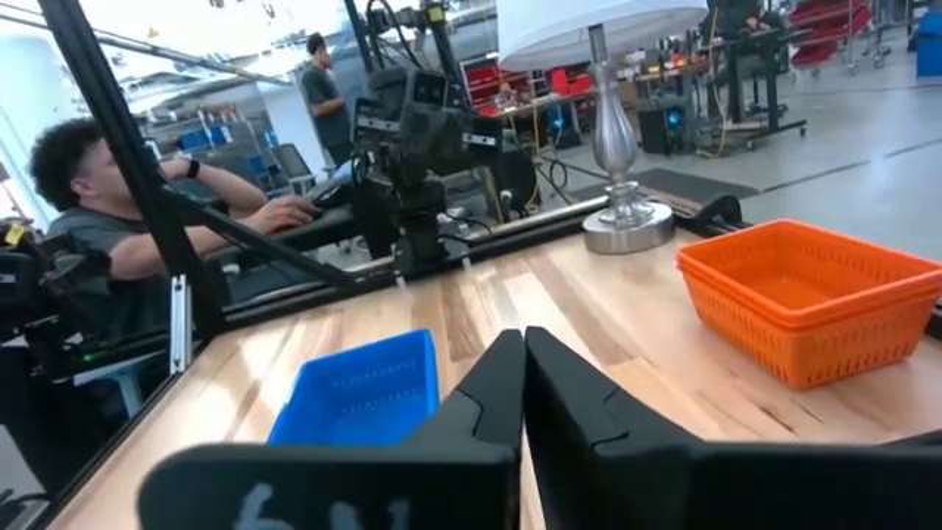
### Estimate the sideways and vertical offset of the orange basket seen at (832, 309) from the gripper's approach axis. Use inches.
Right 8.5 inches, then down 2.9 inches

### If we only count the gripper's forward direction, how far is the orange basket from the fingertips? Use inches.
~7.0 inches

